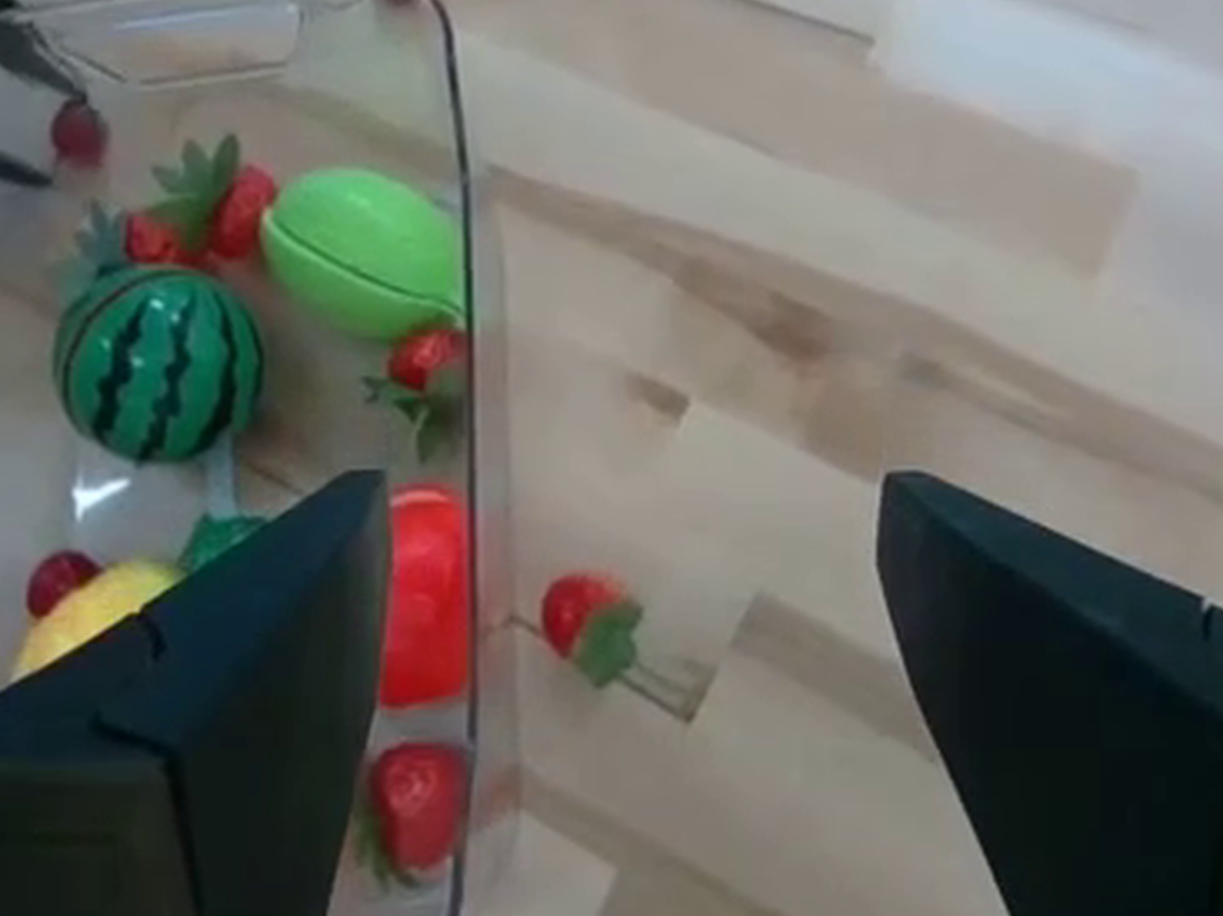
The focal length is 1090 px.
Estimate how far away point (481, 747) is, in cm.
31.7
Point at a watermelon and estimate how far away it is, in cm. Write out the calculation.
Location: (161, 361)
Endpoints: (54, 363), (261, 363)
Span in the image = 261 - 54 = 207 px
Real span ≈ 5.9 cm
Distance from the camera = focal length · real span / span in the image = 1090 · 5.9 / 207 = 31.1 cm
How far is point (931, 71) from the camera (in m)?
0.37
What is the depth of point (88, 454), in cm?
36.8
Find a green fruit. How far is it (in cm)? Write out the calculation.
Location: (364, 251)
Endpoints: (261, 258), (461, 258)
Span in the image = 461 - 261 = 200 px
Real span ≈ 6.3 cm
Distance from the camera = focal length · real span / span in the image = 1090 · 6.3 / 200 = 34.3 cm
